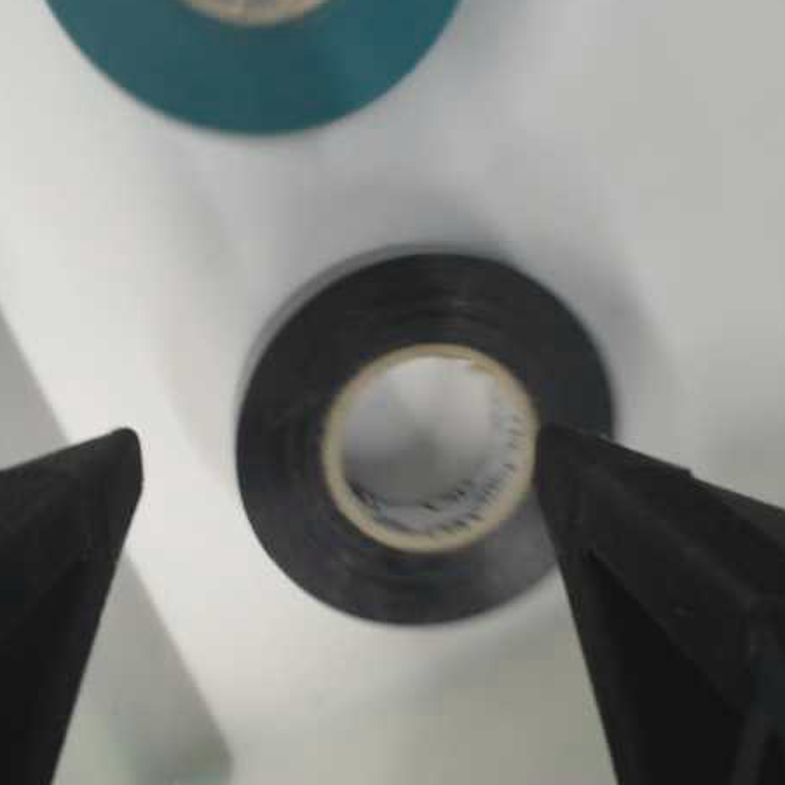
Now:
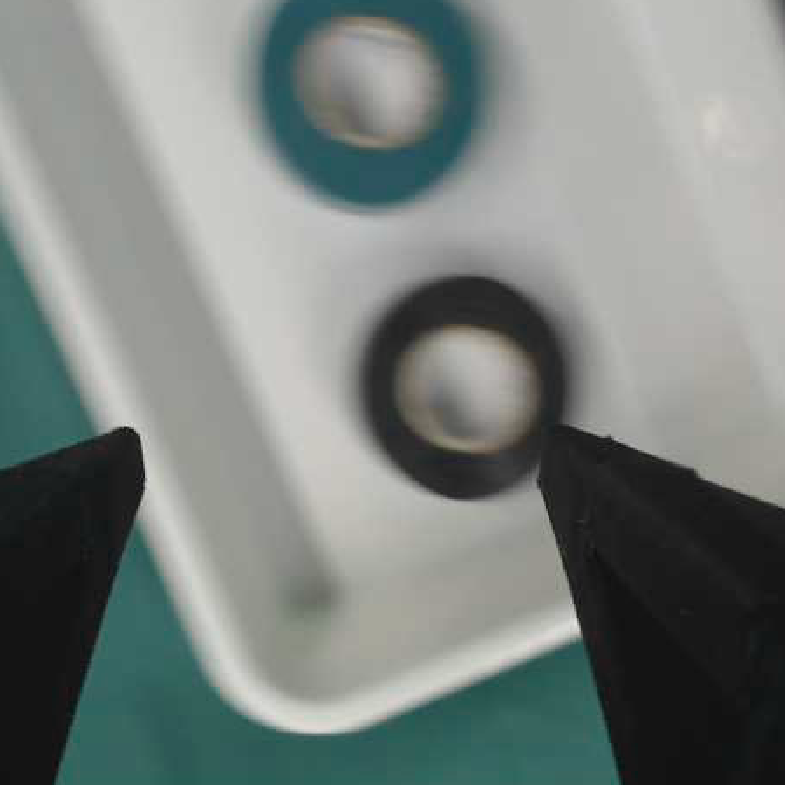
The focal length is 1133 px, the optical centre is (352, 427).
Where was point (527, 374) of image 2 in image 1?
[536, 417]
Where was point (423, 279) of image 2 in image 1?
[358, 246]
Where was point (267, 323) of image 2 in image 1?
[93, 336]
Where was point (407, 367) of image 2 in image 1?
[332, 422]
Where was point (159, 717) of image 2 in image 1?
out of view
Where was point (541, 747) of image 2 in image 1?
out of view
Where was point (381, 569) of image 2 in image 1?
[308, 720]
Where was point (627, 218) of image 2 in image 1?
[709, 121]
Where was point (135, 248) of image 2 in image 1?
out of view
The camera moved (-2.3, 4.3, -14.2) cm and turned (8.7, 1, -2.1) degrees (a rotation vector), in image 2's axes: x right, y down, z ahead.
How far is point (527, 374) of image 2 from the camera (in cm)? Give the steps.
In image 1: (536, 417)
Lens distortion: small
Without the rotation = (536, 417) rotated by (-8.7, -1, 2.1) degrees = (515, 596)
Parallax in y = 596 - 374 = 222 px
Pixels from centre = 596 - 427 = 169 px
Depth = (focal length · move down - pixels from centre · move ahead) / parallax = (1133 · 4.3 - 169 · (-14.2)) / 222 = (4871.9 - (-2399.8)) / 222 = 7271.7 / 222 = 32.8 cm
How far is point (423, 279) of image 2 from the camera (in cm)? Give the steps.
In image 1: (358, 246)
Lens distortion: small
Without the rotation = (358, 246) rotated by (-8.7, -1, 2.1) degrees = (342, 419)
Parallax in y = 419 - 279 = 140 px
Pixels from centre = 419 - 427 = -8 px
Depth = (focal length · move down - pixels from centre · move ahead) / parallax = (1133 · 4.3 - (-8) · (-14.2)) / 140 = (4871.9 - 113.6) / 140 = 4758.3 / 140 = 34.0 cm
